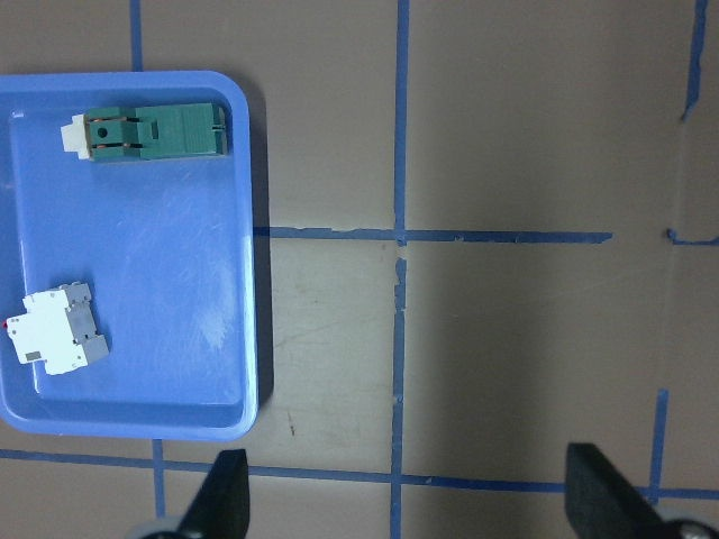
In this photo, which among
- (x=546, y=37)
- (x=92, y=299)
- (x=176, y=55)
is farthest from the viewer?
(x=92, y=299)

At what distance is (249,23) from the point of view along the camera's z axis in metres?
0.454

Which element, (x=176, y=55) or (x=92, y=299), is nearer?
(x=176, y=55)

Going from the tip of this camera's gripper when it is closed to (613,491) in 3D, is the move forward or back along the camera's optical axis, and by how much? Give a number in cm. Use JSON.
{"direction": "back", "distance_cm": 4.2}

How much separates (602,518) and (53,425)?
0.522m

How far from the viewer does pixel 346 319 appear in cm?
48.3

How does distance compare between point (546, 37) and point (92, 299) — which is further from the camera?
point (92, 299)

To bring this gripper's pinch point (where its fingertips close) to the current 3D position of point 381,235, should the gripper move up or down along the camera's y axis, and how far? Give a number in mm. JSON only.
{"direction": "up", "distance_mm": 90}

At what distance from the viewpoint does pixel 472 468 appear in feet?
1.617

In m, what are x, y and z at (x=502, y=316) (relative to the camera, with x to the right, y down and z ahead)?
(0.126, 0.040, 0.471)

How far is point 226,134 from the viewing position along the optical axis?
0.458m

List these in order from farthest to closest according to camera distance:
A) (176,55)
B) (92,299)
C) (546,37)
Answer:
1. (92,299)
2. (176,55)
3. (546,37)

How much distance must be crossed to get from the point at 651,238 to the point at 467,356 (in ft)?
0.618

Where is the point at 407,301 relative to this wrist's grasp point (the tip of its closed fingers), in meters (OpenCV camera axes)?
(0.028, -0.030, 0.316)

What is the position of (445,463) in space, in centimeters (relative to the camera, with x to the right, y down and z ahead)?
(7.9, 18.2, 49.4)

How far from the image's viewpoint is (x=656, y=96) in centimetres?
43.4

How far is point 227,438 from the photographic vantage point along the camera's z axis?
48.1 centimetres

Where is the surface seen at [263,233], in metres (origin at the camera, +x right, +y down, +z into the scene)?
(-0.091, -0.035, 0.478)

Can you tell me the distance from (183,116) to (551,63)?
313 millimetres

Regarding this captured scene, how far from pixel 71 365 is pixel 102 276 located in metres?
0.086

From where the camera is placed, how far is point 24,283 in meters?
0.504

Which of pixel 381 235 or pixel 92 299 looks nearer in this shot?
pixel 381 235

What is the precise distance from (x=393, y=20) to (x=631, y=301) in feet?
1.050

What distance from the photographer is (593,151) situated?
0.444m

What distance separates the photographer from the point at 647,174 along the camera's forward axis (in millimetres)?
443

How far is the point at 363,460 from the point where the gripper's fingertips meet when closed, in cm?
36.4

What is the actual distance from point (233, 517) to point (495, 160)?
38.8 centimetres
